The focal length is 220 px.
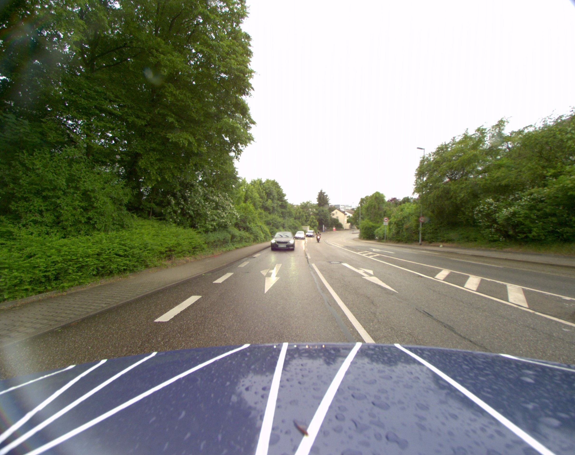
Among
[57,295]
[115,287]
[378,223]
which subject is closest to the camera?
[57,295]

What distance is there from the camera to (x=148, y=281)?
23.7 feet

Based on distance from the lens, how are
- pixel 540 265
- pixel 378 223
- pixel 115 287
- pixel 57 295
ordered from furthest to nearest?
pixel 378 223, pixel 540 265, pixel 115 287, pixel 57 295

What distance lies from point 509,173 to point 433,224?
26.2 ft

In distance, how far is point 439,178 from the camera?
19096 mm

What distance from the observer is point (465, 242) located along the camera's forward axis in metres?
18.1

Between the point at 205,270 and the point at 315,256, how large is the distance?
25.6ft

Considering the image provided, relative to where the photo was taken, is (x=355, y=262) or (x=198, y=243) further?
(x=355, y=262)

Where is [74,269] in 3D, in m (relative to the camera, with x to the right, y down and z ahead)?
(-5.39, 1.06, 5.42)

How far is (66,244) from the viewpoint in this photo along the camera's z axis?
5839 millimetres

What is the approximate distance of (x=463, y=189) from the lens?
17477mm

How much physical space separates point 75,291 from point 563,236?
21156 millimetres

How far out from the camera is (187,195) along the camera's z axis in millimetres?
12208

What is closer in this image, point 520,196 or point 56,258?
point 56,258

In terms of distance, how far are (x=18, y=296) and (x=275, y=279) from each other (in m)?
6.08

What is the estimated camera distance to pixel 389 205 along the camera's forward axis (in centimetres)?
5398

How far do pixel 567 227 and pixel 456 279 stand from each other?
971cm

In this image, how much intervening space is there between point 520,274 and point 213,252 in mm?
14241

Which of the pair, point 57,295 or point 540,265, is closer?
point 57,295

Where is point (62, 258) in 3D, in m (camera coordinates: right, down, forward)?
(-5.46, 0.75, 5.20)

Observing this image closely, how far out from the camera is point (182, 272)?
27.4ft

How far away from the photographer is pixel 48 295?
5039 mm

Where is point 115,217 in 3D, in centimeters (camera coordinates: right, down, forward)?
(-629, -35, 792)
